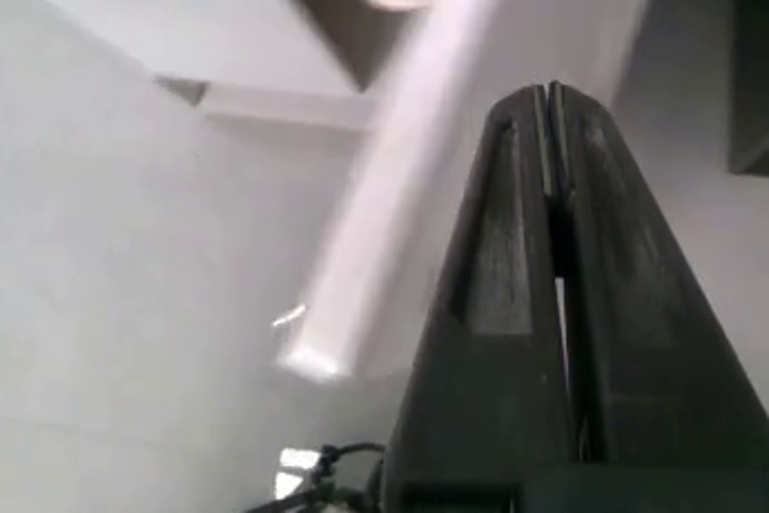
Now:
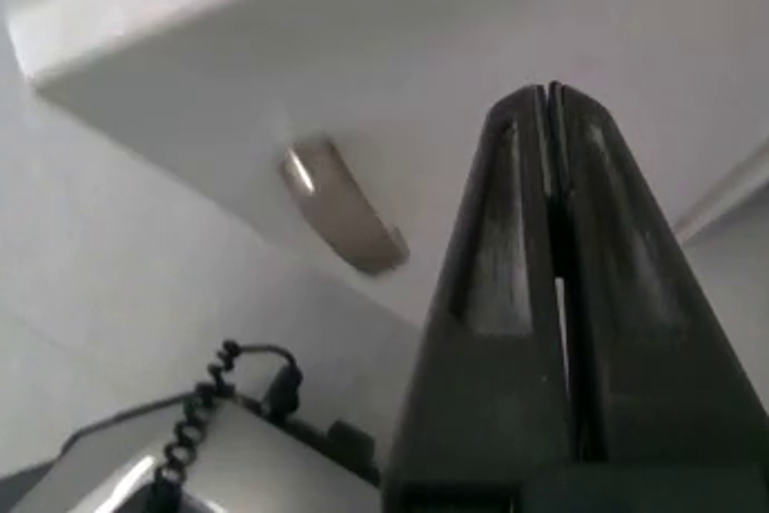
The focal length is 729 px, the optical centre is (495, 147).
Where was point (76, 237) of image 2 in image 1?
[70, 331]
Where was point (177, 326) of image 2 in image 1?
[195, 377]
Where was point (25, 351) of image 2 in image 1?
[62, 450]
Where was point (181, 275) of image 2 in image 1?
[182, 330]
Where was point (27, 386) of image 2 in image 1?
[76, 481]
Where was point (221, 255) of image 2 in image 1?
[212, 298]
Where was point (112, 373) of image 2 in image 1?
[151, 440]
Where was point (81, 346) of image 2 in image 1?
[112, 427]
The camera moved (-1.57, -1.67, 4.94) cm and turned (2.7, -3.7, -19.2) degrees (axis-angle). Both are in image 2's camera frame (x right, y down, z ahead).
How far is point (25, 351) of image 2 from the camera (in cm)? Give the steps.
Match in image 1: (62, 450)
Lens distortion: small
Without the rotation = (62, 450) rotated by (-2.7, 3.7, 19.2) degrees = (39, 328)
Disparity in y = 328 - 351 = -23 px
Pixels from centre = 328 - 147 = 181 px
Depth = (focal length · move down - pixels from centre · move ahead) / disparity = (729 · (-1.67) - 181 · 4.94) / (-23) = (-1217.43 - 894.14) / (-23) = -2111.57 / (-23) = 91.8 cm
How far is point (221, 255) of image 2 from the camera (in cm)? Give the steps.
Match in image 1: (212, 298)
Lens distortion: small
Without the rotation = (212, 298) rotated by (-2.7, 3.7, 19.2) degrees = (224, 237)
Disparity in y = 237 - 255 = -18 px
Pixels from centre = 237 - 147 = 90 px
Depth = (focal length · move down - pixels from centre · move ahead) / disparity = (729 · (-1.67) - 90 · 4.94) / (-18) = (-1217.43 - 444.6) / (-18) = -1662.03 / (-18) = 92.3 cm
